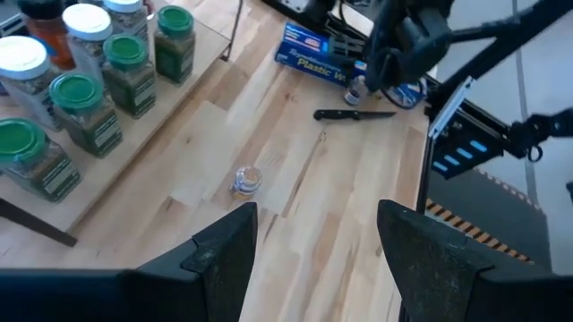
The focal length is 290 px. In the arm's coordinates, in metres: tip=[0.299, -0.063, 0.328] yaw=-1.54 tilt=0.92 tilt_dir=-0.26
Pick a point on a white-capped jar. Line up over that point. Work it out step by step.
White-capped jar: at (29, 72)
Spot straight below the gripper: (208, 294)
Offset right in the picture ~ -0.214 m
Offset up in the picture ~ 0.179 m
Picture right, in the arm's axes = (cos(yaw), sin(yaw)) = (cos(-1.54), sin(-1.54)) = (0.031, -1.000)
Picture up, in the arm's axes = (-sin(yaw), cos(yaw)) = (1.000, 0.031)
Move = offset right * picture right + offset up * picture up = -0.214 * (0.031, -1.000) + 0.179 * (1.000, 0.031) = (0.172, 0.220) m
Target = tip + move = (0.299, -0.063) + (0.172, 0.220) = (0.471, 0.157) m
Distance to move = sqrt(0.172**2 + 0.220**2) = 0.279 m
Lined up before moving (within 0.02 m)? 0.279 >= 0.02, so no
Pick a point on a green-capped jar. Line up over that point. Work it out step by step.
Green-capped jar: at (86, 111)
Spot straight below the gripper: (208, 294)
Offset right in the picture ~ -0.158 m
Offset up in the picture ~ 0.151 m
Picture right, in the arm's axes = (cos(yaw), sin(yaw)) = (cos(-1.54), sin(-1.54)) = (0.031, -1.000)
Picture up, in the arm's axes = (-sin(yaw), cos(yaw)) = (1.000, 0.031)
Move = offset right * picture right + offset up * picture up = -0.158 * (0.031, -1.000) + 0.151 * (1.000, 0.031) = (0.146, 0.163) m
Target = tip + move = (0.299, -0.063) + (0.146, 0.163) = (0.445, 0.100) m
Distance to move = sqrt(0.146**2 + 0.163**2) = 0.219 m
Lined up before moving (within 0.02 m)? 0.219 >= 0.02, so no
